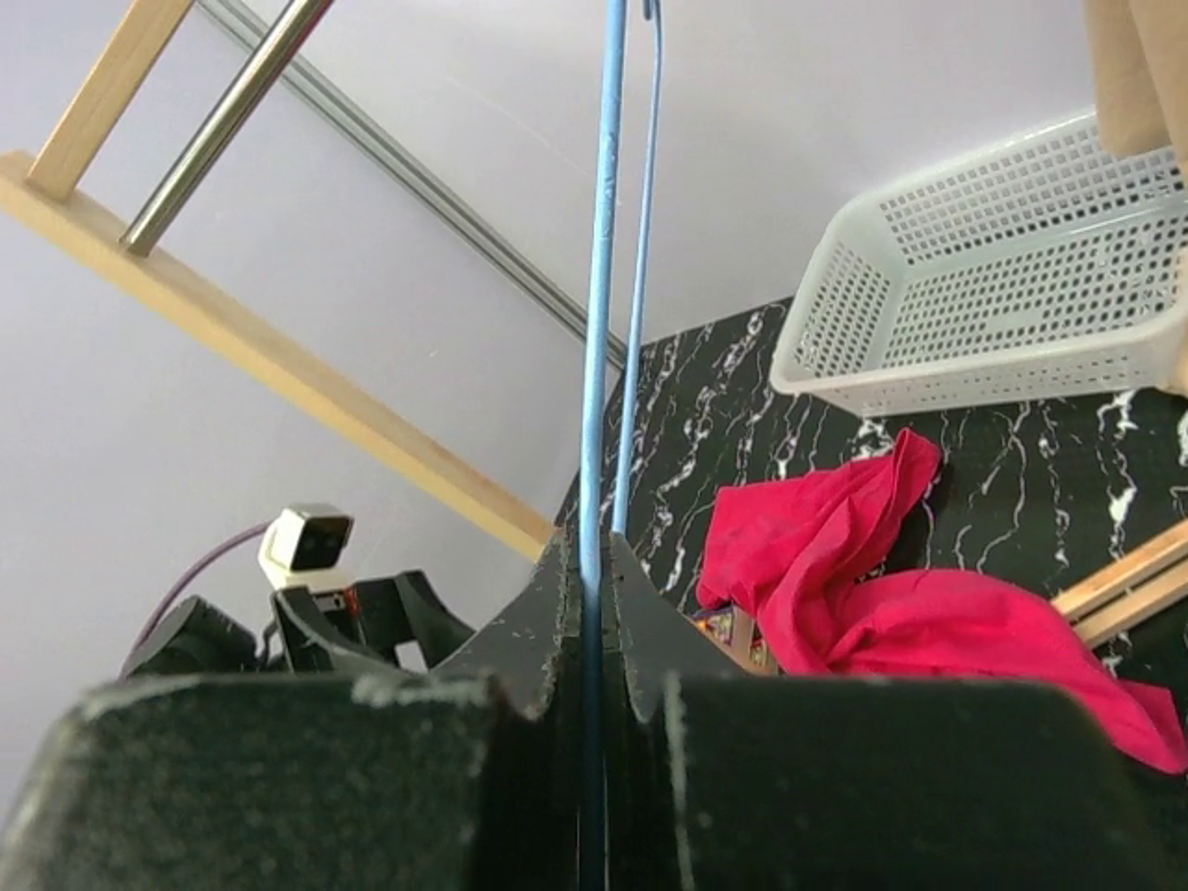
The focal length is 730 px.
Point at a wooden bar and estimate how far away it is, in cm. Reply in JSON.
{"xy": [80, 227], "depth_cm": 25.8}
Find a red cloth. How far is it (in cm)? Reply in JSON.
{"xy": [789, 546], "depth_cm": 66.4}
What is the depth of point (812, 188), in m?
0.804
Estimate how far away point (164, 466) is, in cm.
79.7
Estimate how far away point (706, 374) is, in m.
1.003
